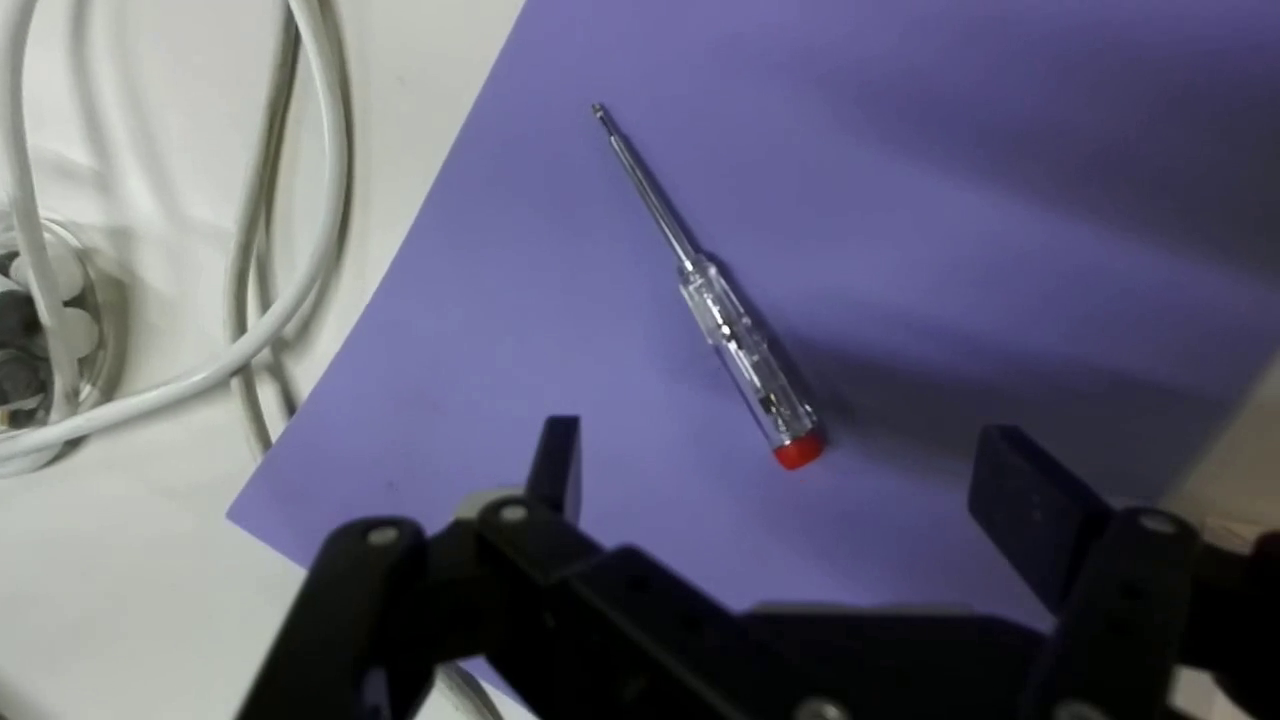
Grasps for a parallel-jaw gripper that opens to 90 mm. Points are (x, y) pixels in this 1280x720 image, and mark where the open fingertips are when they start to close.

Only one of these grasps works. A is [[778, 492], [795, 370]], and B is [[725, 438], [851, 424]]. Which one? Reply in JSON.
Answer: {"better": "B", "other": "slips"}

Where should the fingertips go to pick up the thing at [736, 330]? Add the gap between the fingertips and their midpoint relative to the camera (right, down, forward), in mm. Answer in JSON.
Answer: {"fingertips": [[734, 431], [815, 367]], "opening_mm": 34, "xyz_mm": [43, 12, 242]}

